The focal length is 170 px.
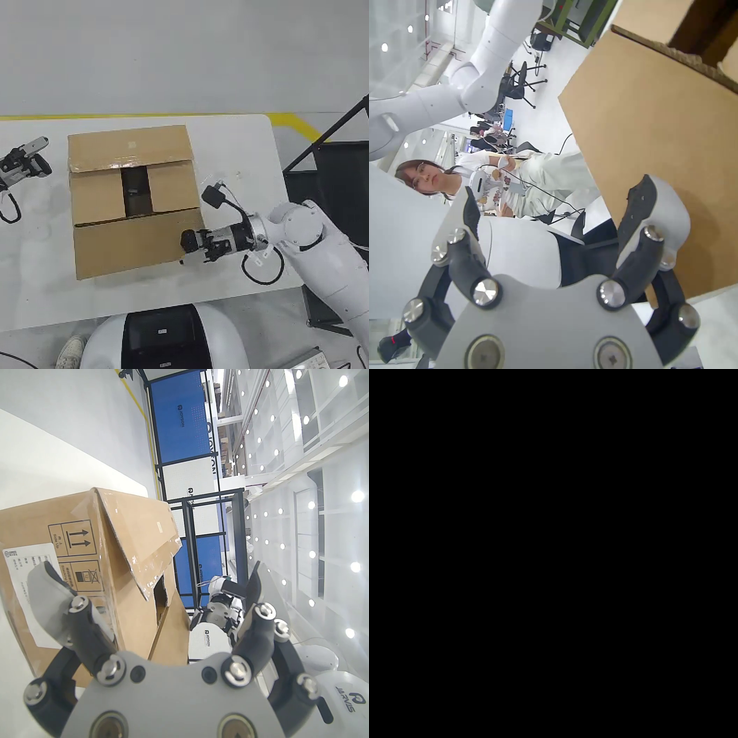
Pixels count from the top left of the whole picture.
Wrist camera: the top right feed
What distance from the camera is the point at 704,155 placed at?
4.09 inches

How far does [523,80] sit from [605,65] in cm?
300.6

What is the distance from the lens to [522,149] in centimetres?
114.1

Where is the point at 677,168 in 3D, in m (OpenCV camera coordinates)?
(0.091, -0.012, 0.116)

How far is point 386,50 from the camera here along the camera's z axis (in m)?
3.437

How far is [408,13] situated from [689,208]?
6764 mm

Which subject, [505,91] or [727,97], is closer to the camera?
[727,97]

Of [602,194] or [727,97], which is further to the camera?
[602,194]

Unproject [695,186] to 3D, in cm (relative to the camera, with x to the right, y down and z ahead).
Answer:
(9.5, 0.1, 10.6)

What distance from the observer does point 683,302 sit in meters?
0.064

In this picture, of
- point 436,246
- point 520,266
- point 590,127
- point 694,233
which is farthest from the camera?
point 520,266

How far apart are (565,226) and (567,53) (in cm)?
222.9

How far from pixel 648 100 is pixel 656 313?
0.159m

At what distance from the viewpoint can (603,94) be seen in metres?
0.198

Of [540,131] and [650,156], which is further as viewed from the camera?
[540,131]

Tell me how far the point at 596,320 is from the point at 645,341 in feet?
0.051

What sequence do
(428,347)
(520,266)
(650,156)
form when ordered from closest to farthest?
(428,347) < (650,156) < (520,266)

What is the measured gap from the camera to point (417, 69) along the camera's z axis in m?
4.700

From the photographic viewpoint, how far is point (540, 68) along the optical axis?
2911mm

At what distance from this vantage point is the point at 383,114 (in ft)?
1.112

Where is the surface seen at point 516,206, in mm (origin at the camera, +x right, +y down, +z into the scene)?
(-233, 132, 1026)

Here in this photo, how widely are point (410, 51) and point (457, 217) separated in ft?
22.527

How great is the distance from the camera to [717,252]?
0.090 meters
